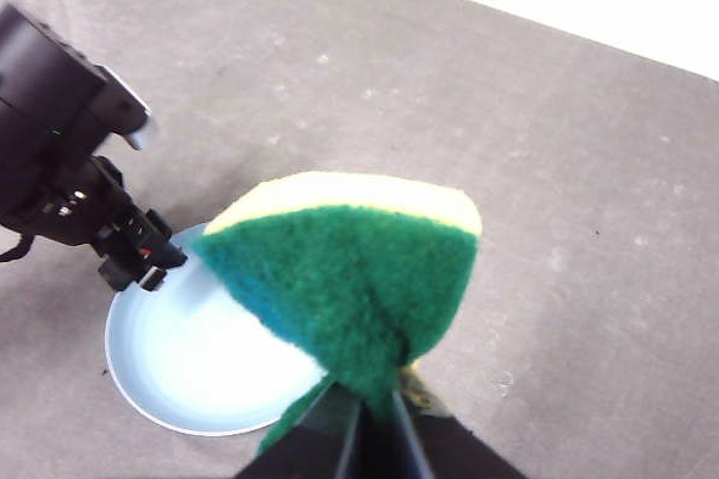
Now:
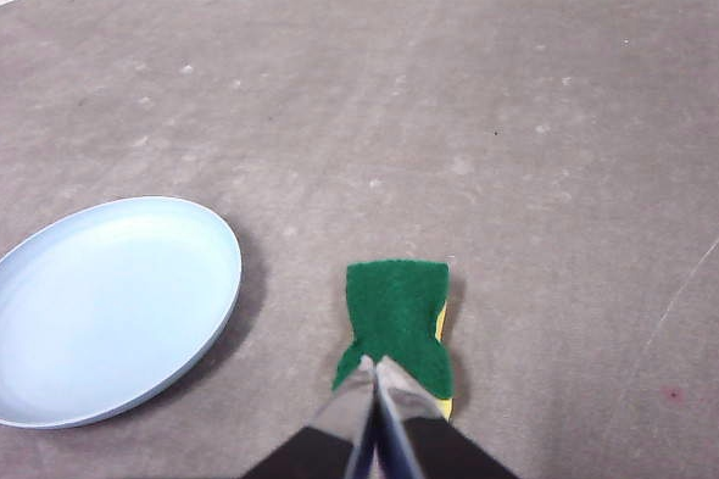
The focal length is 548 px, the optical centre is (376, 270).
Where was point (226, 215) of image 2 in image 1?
hidden
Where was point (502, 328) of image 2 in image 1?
[554, 443]
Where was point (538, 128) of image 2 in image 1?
[637, 239]
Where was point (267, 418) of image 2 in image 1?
hidden
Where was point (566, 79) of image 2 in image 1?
[678, 188]
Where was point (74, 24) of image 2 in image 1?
out of view
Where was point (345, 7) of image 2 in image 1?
[486, 23]
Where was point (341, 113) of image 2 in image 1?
[460, 164]
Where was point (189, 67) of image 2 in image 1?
[325, 57]
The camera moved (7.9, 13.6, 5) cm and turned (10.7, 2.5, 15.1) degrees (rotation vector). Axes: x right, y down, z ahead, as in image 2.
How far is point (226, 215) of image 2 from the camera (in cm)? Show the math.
In image 1: hidden, so can't triangulate
Depth by eye ≈ 46.5 cm
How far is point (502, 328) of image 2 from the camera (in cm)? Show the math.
In image 1: (554, 443)
Lens distortion: small
Without the rotation = (554, 443) rotated by (-10.7, -2.5, -15.1) degrees = (595, 505)
Shift in y = 505 - 328 = 177 px
Pixels from centre = 505 - 270 = 235 px
Depth = (focal length * move down - pixels from centre * move ahead) / shift = (548 * 13.6 - 235 * 5) / 177 = (7452.8 - 1175) / 177 = 6277.8 / 177 = 35.5 cm
